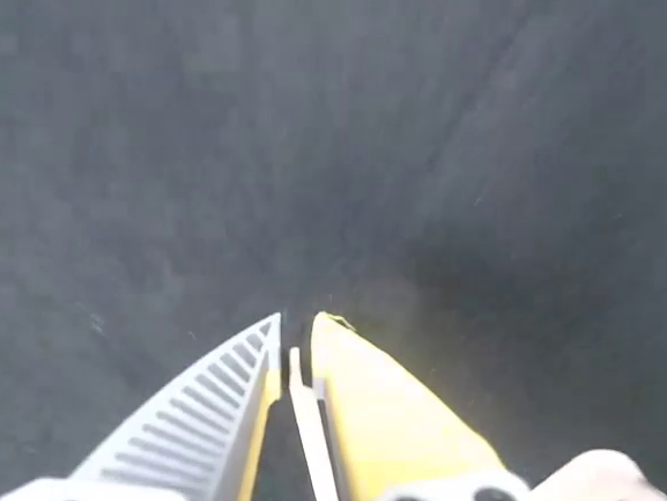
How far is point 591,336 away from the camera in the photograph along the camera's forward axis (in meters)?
0.23

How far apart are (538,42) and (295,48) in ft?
0.30

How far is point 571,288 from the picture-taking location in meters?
0.22

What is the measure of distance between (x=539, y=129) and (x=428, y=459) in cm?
16.1

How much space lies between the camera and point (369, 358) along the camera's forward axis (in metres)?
0.12

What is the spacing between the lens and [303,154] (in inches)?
7.92

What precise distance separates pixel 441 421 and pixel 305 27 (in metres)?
0.15

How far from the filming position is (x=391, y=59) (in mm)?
198

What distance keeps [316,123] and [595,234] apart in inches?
4.83

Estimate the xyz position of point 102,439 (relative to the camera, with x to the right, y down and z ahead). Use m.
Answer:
(-0.094, 0.076, 0.212)

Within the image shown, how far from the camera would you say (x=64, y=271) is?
0.653 ft

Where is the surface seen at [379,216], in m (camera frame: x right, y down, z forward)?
(0.018, -0.013, 0.209)

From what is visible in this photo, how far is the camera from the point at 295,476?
223mm

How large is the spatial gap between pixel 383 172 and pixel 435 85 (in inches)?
1.50

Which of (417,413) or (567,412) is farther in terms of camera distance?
(567,412)

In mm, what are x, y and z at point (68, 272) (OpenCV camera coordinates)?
(-101, 8, 199)

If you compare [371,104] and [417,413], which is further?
[371,104]

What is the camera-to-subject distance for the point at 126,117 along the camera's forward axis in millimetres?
192

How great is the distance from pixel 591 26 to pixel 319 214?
0.414ft

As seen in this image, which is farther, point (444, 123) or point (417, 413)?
point (444, 123)

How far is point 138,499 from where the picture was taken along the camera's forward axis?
0.07 m
